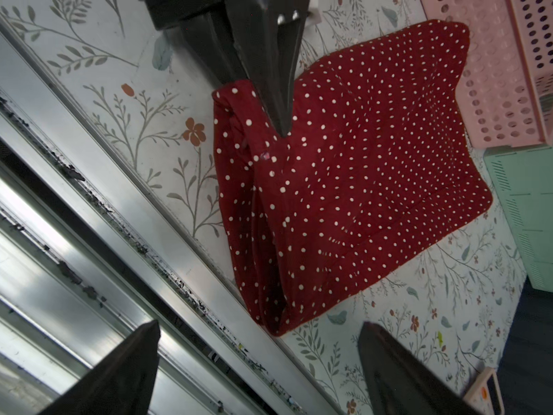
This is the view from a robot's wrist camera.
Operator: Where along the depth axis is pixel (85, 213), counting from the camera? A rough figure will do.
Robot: approximately 145 mm
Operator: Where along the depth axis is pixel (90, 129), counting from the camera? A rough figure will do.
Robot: approximately 146 mm
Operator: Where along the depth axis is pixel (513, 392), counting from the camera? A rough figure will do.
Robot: approximately 421 mm
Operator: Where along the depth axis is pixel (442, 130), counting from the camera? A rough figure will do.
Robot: approximately 343 mm
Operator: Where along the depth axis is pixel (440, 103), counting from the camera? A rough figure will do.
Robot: approximately 342 mm
